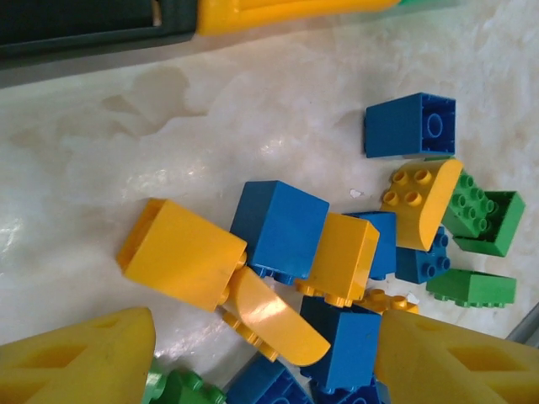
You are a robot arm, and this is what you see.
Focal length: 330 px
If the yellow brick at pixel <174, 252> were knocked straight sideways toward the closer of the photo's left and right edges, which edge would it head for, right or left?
Left
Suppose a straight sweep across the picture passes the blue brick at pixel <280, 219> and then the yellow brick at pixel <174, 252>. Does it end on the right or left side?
Left
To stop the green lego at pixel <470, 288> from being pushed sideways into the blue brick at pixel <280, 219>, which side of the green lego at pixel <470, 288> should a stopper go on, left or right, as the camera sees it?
Left
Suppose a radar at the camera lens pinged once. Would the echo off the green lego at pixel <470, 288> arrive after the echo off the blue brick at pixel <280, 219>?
Yes
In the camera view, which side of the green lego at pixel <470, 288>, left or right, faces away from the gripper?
Right
